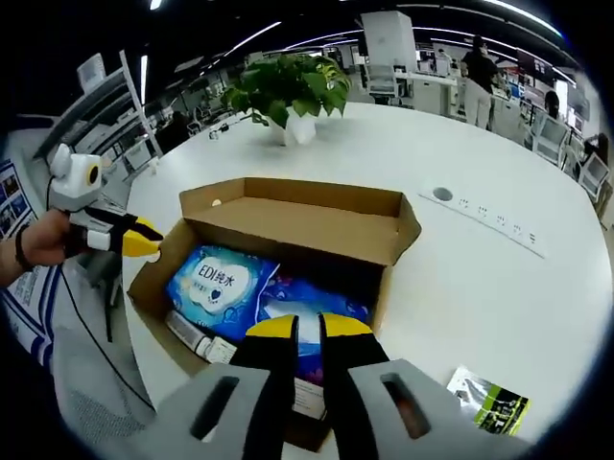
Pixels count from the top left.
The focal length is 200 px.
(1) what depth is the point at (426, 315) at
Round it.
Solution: about 7 inches
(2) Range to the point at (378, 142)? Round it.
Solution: about 20 inches
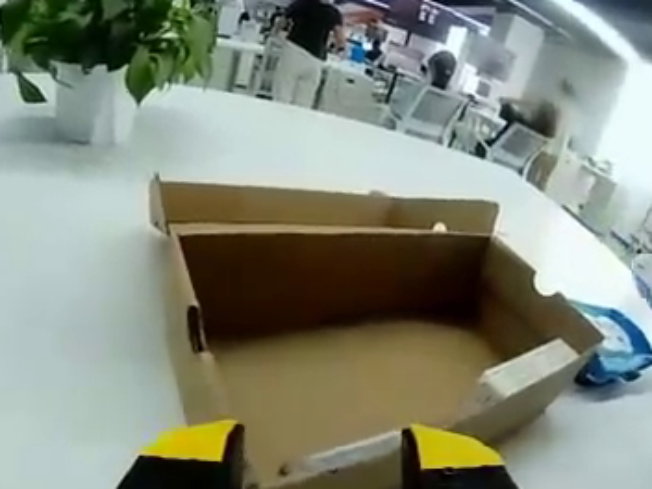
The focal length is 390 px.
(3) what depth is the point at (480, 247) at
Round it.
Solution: about 14 inches
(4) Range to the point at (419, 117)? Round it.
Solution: about 102 inches
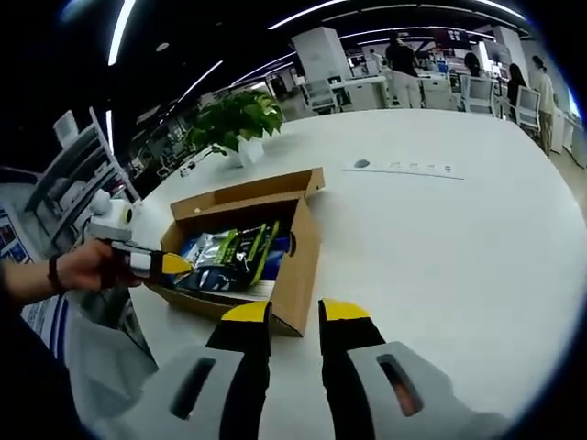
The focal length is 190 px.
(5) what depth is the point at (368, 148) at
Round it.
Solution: about 19 inches
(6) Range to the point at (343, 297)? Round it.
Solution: about 9 inches
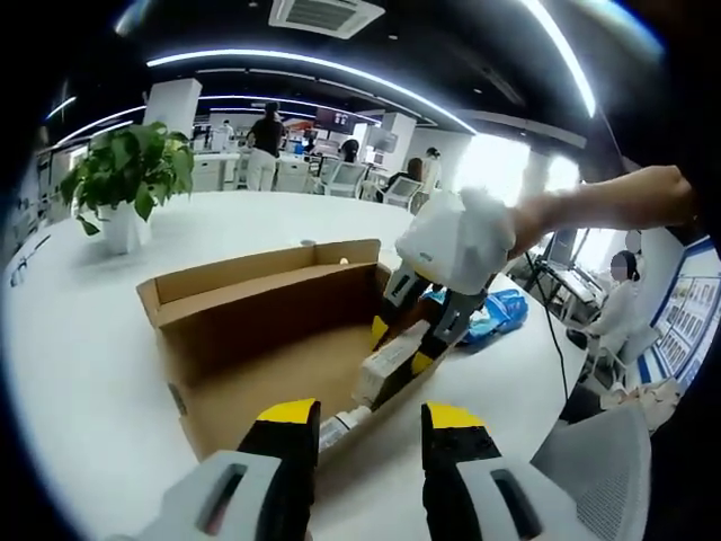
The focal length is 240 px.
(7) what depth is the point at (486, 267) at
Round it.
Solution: about 6 inches
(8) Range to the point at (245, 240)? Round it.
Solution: about 19 inches
